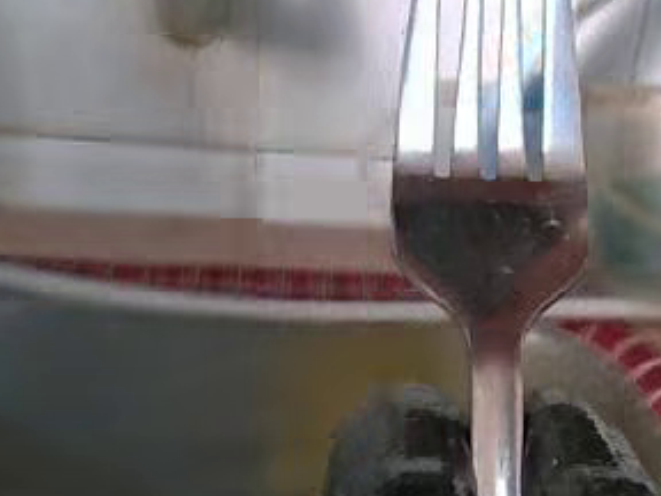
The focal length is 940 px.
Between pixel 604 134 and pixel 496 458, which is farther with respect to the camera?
pixel 604 134

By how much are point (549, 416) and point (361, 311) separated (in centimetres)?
32.8

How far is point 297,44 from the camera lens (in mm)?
470

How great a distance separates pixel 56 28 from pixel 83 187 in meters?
0.077

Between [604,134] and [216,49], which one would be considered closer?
[604,134]

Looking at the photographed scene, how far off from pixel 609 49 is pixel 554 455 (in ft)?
1.432

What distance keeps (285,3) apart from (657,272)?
21.8 cm

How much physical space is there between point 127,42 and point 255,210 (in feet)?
0.334

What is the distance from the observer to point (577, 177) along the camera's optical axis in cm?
11.2

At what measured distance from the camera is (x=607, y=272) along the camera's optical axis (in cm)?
41.0

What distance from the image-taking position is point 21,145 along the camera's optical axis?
0.480 metres

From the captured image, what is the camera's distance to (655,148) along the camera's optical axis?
1.258 feet

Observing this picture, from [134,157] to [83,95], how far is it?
0.037m

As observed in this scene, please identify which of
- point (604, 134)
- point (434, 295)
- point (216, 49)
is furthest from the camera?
point (216, 49)

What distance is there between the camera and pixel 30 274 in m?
0.413

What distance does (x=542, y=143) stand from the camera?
0.370 feet

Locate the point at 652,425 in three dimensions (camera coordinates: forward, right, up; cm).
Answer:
(35.2, 12.8, -7.0)

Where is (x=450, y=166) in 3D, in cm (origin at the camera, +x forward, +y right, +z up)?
(11.4, 1.5, 1.0)

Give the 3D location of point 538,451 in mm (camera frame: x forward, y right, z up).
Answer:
(81, 19, -18)

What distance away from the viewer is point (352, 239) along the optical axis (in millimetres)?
478

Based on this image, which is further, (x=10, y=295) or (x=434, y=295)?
(x=10, y=295)

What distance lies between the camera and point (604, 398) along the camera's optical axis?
39.2cm

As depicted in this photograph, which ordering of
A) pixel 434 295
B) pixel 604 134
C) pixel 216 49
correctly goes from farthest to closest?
pixel 216 49, pixel 604 134, pixel 434 295
